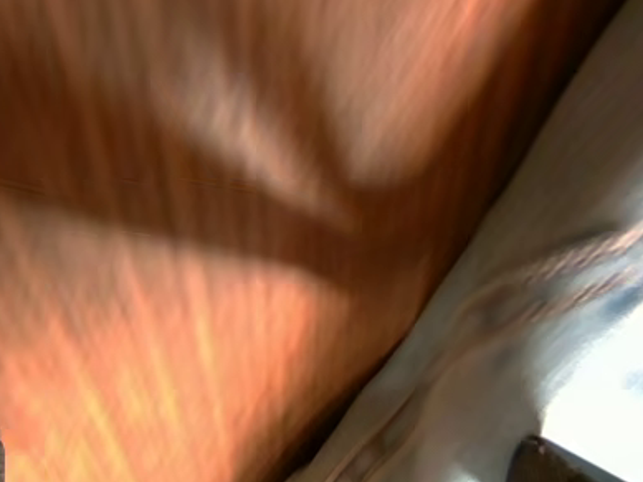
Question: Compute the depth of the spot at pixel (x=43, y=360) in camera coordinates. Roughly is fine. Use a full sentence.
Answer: The spot at pixel (x=43, y=360) appears at a camera distance of 0.08 metres.

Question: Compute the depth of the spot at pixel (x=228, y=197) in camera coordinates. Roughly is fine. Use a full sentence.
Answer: The spot at pixel (x=228, y=197) appears at a camera distance of 0.08 metres.

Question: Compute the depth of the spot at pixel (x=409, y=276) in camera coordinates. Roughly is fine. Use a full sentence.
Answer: The spot at pixel (x=409, y=276) appears at a camera distance of 0.12 metres.

